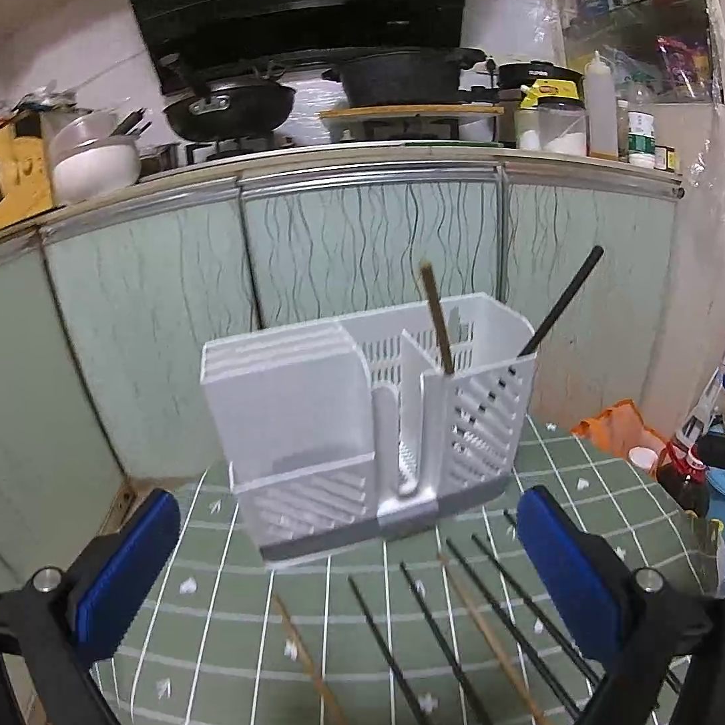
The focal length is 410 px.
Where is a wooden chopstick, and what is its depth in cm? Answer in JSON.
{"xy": [339, 718], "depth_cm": 20.6}
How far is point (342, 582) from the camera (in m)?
0.308
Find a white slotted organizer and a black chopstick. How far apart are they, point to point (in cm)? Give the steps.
White slotted organizer: pixel (346, 435), depth ≈ 28.4 cm
Black chopstick: pixel (476, 706), depth ≈ 20.1 cm
Difference across the image ≈ 20.2 cm
Depth difference = 28.4 − 20.1 = 8.3 cm
Total distance = √(difference across the image² + depth difference²) = √(20.2² + 8.3²) = 21.8 cm
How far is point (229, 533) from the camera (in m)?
0.360
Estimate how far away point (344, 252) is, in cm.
67.7
